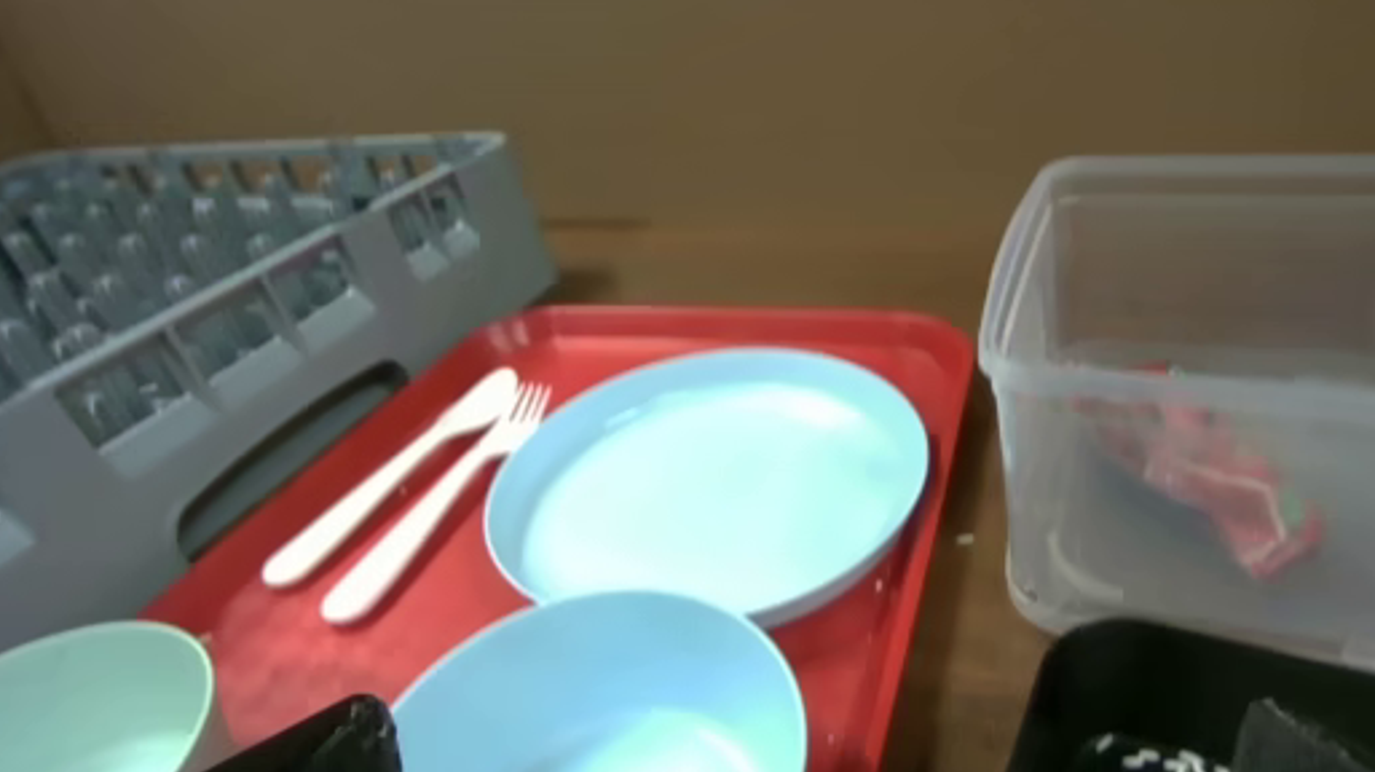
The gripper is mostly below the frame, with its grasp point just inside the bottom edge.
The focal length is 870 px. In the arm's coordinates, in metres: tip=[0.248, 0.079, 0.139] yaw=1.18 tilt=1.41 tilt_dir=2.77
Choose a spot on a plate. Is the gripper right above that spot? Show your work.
Plate: pixel (719, 481)
Spot straight below the gripper: below the picture
Error right in the picture ~ -0.060 m
Error up in the picture ~ 0.245 m
Picture right, in the arm's axes = (cos(yaw), sin(yaw)) = (cos(1.18), sin(1.18)) = (0.381, 0.925)
Picture up, in the arm's axes = (-sin(yaw), cos(yaw)) = (-0.925, 0.381)
Move = error right * picture right + error up * picture up = -0.060 * (0.381, 0.925) + 0.245 * (-0.925, 0.381) = (-0.249, 0.038) m
Goal = tip + move = (0.248, 0.079) + (-0.249, 0.038) = (-0.001, 0.117) m
Distance to move = sqrt((-0.249)**2 + 0.038**2) = 0.252 m
Lined up (within 0.02 m)? 0.252 >= 0.02, so no
